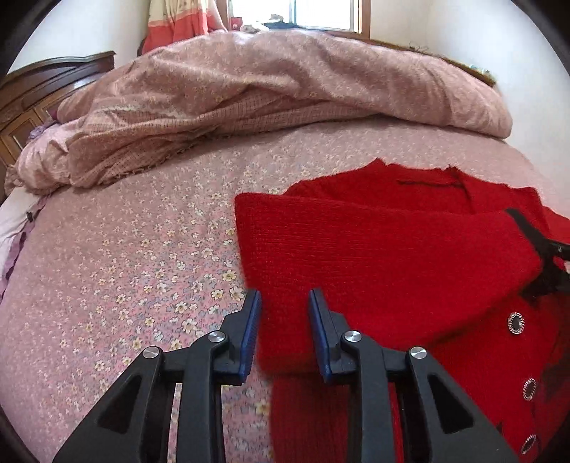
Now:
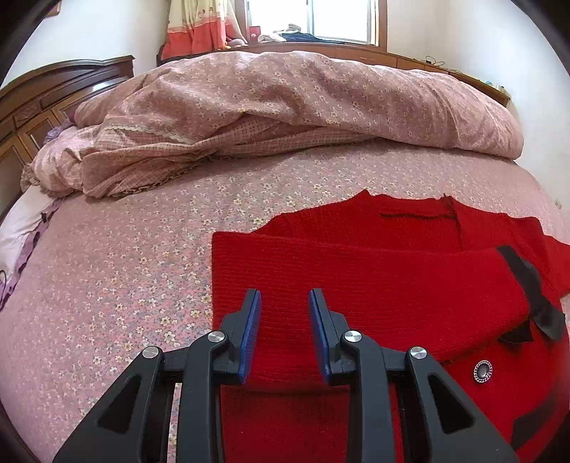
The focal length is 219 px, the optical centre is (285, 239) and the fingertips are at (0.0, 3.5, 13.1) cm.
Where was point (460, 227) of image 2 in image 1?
[468, 194]
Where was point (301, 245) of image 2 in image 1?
[333, 207]
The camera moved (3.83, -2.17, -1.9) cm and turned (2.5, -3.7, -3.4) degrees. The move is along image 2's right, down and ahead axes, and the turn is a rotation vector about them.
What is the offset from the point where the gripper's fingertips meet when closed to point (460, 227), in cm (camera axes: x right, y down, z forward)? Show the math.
Match in image 1: (468, 194)
Lens distortion: too large to triangulate
Depth ≈ 22.5 cm
Right of the camera ≈ 23.4 cm
Down from the camera ≈ -1.7 cm
From the fingertips = (right, down, depth) - fingertips = (23.4, -1.7, 22.5) - (0.0, 3.5, 13.1) = (23.4, -5.2, 9.4) cm
Between the fingers? no
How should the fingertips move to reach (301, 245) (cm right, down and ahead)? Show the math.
Match in image 1: (333, 207)
Lens distortion: small
Corrected for the turn = (333, 207) rotated by (-2.5, 3.7, 3.4) degrees = (349, 220)
Disparity in x = 349 - 301 = 48 px
Pixels from centre = 349 - 285 = 64 px
Depth = (focal length × move right - pixels from centre × move ahead) / disparity = (219 × 3.83 - 64 × (-1.9)) / 48 = (838.77 - (-121.6)) / 48 = 960.37 / 48 = 20.0 cm
Right of the camera = (x - centre x) × depth / focal length = (301 - 285) × 20.0 / 219 = 1.5 cm
Down from the camera = (y - centre y) × depth / focal length = (245 - 239) × 20.0 / 219 = 0.5 cm
From the fingertips = (right, down, depth) - fingertips = (1.5, 0.5, 20.0) - (0.0, 3.5, 13.1) = (1.5, -3.0, 6.9) cm
Between the fingers? no
